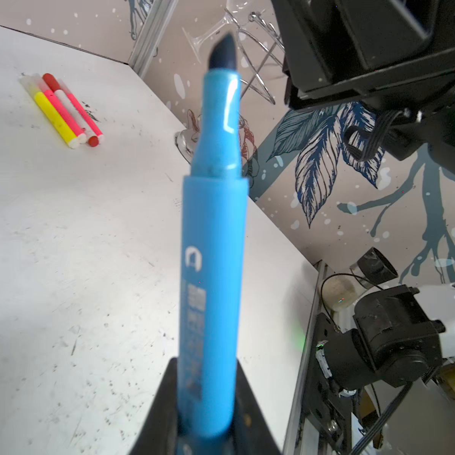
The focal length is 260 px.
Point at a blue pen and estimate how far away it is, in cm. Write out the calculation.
Pixel: (225, 234)
Edge pixels: (182, 236), (244, 238)
Span in the image = sqrt((244 - 182)^2 + (238 - 236)^2) = 62 px
Actual span: about 1.3 cm
Distance from the camera = focal length * actual span / span in the image = 260 * 1.3 / 62 = 5.5 cm
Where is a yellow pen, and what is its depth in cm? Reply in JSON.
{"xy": [27, 81], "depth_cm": 37.8}
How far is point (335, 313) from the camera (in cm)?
49.7
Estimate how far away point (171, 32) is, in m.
0.690
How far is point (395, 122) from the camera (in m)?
0.159
